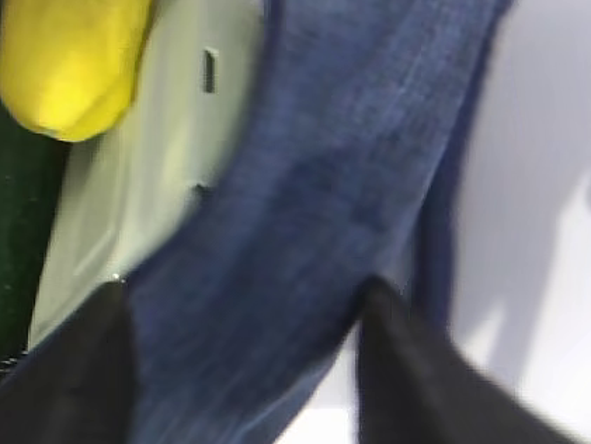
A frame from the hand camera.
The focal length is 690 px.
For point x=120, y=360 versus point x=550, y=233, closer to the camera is point x=120, y=360.
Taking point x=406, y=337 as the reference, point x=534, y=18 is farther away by 2.8in.
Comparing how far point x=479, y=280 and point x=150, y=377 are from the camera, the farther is point x=479, y=280.
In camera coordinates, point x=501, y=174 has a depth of 6.8in.
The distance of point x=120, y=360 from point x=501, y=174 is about 4.4in.
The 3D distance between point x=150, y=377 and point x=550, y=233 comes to 3.8in.
